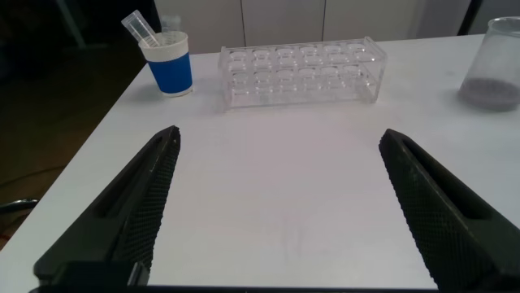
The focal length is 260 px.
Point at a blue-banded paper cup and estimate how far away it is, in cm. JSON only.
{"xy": [166, 58], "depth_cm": 40.8}
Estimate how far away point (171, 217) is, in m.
0.27
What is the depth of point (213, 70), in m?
0.53
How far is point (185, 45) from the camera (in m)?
0.41
